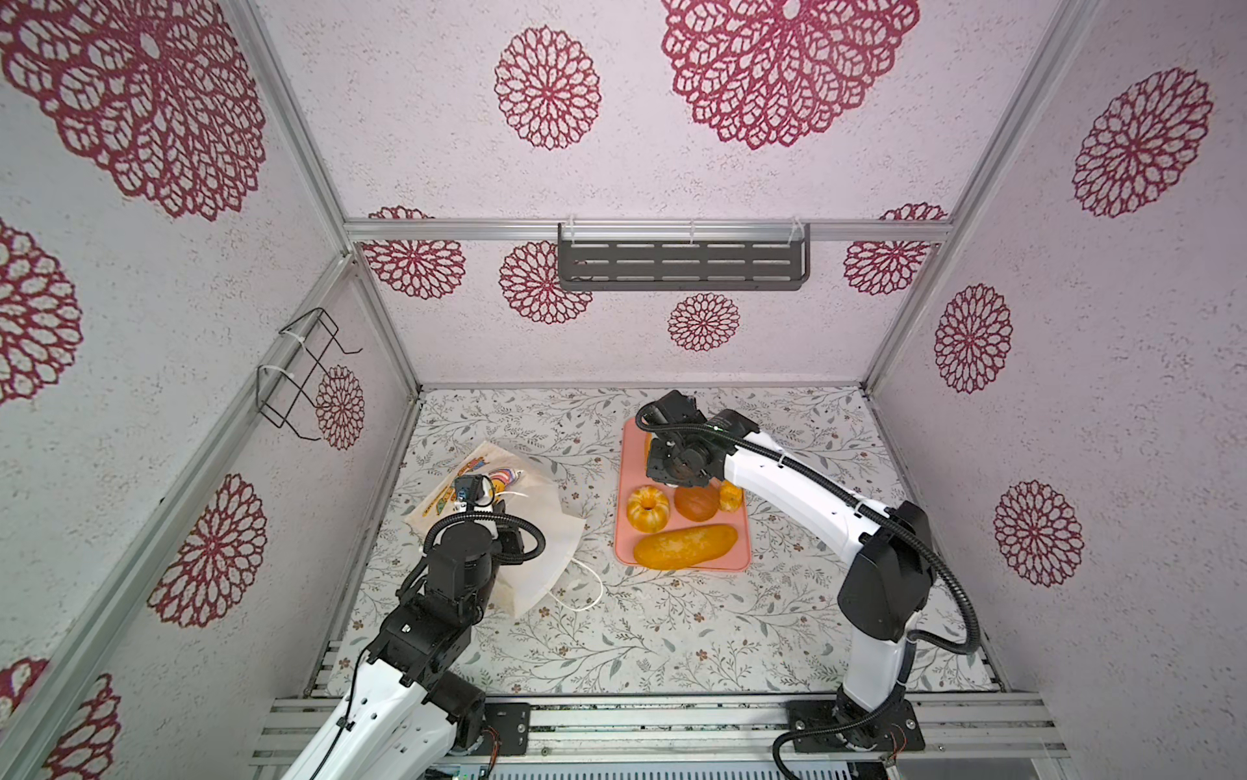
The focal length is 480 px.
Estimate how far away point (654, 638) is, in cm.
84.9
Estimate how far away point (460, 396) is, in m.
1.227
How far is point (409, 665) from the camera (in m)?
0.503
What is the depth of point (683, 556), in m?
0.898
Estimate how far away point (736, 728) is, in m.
0.774
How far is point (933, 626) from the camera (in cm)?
86.7
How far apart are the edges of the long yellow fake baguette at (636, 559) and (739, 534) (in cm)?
20.7
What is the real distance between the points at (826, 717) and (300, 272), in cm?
115.3
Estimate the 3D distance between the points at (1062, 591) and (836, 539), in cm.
53.6
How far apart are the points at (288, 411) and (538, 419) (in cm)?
52.9
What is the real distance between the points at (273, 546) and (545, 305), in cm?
69.2
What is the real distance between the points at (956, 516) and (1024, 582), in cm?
18.3
